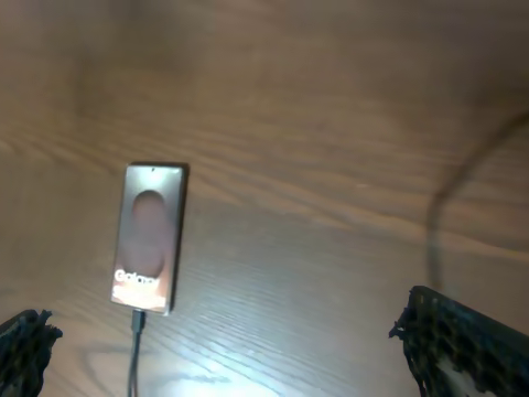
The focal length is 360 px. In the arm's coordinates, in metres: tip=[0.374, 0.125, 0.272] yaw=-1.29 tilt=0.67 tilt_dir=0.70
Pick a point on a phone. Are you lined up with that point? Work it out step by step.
Phone: pixel (154, 180)
Going straight down, the gripper lands at: (299, 279)
Error right in the image ≈ -0.155 m
Error up in the image ≈ 0.108 m
Image right, in the arm's axes = (cos(yaw), sin(yaw)) = (cos(-1.29), sin(-1.29)) = (0.277, -0.961)
Image up, in the arm's axes = (-sin(yaw), cos(yaw)) = (0.961, 0.277)
Move = error right × image right + error up × image up = -0.155 × (0.277, -0.961) + 0.108 × (0.961, 0.277) = (0.061, 0.179) m
Target = tip + move = (0.374, 0.125) + (0.061, 0.179) = (0.435, 0.304) m
Distance to move = √(0.061² + 0.179²) = 0.189 m
Lined up (within 0.02 m)? 0.189 ≥ 0.02, so no
